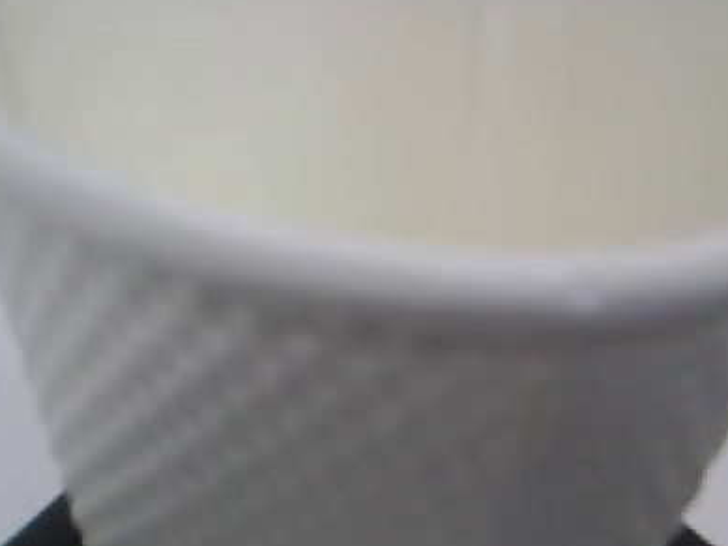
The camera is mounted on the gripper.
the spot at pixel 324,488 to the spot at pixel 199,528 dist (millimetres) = 13
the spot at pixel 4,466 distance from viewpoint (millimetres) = 316
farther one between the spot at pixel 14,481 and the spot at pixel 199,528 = spot at pixel 14,481
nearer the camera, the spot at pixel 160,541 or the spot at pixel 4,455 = spot at pixel 160,541
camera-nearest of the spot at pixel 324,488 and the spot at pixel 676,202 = spot at pixel 324,488
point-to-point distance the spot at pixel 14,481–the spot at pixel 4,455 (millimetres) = 14
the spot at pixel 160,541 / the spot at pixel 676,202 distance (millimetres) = 62
